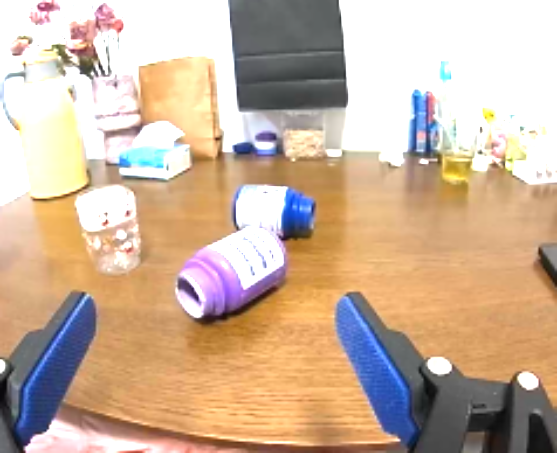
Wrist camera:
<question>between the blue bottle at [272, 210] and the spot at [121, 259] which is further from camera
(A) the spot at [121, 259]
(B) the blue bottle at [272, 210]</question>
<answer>B</answer>
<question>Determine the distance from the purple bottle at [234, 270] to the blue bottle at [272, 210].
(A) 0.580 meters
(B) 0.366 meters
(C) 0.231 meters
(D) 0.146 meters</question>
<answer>D</answer>
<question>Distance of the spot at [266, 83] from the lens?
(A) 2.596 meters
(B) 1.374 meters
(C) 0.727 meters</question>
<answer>C</answer>
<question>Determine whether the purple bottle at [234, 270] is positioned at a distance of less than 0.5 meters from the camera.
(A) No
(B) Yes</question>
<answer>B</answer>
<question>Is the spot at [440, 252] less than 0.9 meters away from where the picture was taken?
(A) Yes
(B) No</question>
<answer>A</answer>
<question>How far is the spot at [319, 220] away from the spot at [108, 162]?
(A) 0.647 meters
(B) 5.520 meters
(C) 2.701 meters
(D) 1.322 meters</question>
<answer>A</answer>
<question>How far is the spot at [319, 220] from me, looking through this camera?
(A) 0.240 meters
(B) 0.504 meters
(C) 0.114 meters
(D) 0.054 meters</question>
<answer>B</answer>
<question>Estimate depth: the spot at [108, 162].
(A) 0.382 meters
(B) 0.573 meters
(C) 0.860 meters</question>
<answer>C</answer>
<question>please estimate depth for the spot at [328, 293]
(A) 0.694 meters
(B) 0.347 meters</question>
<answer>B</answer>
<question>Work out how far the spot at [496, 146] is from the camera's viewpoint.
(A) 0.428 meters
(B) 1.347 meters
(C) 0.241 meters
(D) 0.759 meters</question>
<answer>D</answer>
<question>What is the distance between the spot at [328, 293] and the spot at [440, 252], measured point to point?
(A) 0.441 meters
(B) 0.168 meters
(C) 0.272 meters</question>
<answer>B</answer>
